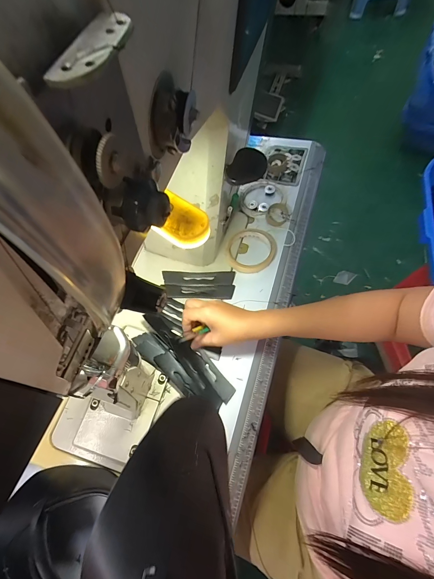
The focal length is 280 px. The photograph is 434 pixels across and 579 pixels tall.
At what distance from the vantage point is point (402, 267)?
1354 mm

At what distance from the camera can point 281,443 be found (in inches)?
22.27

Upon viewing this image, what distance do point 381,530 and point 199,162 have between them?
1.295 feet

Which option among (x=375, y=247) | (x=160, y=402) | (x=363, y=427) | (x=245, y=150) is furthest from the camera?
(x=375, y=247)

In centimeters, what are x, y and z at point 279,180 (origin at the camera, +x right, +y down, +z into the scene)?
(12.2, -21.8, 63.3)

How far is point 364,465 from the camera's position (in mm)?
261

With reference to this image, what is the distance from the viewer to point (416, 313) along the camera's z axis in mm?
409

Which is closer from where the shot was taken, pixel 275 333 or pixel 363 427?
pixel 363 427

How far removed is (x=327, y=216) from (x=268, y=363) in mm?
1870

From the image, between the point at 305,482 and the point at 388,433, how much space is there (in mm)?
241

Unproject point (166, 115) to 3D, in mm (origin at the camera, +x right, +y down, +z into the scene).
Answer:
(-28, -87, 155)

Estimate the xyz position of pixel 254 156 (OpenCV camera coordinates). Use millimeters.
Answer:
(41, -156, 370)

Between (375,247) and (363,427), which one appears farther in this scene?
(375,247)

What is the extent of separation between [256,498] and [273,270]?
1.294 feet

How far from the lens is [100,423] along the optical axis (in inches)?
15.00

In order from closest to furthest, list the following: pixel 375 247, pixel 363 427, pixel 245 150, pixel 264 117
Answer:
pixel 363 427 < pixel 245 150 < pixel 375 247 < pixel 264 117

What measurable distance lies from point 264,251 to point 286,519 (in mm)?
455

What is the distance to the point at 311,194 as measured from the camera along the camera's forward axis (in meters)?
0.623

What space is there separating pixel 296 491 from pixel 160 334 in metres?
0.340

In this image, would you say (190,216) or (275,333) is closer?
(190,216)

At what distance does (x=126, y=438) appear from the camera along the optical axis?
1.238 feet

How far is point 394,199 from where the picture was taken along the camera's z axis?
4.968ft

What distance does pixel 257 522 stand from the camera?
0.418 metres
